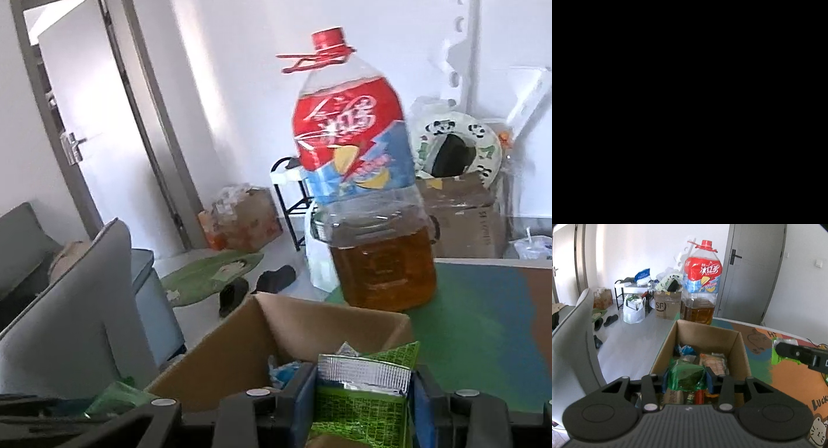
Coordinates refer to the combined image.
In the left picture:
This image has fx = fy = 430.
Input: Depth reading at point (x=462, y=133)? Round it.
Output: around 58in
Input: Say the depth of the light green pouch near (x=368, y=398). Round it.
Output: around 5in
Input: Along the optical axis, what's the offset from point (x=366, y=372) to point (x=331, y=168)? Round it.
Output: around 11in
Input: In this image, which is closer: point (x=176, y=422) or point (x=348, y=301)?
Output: point (x=176, y=422)
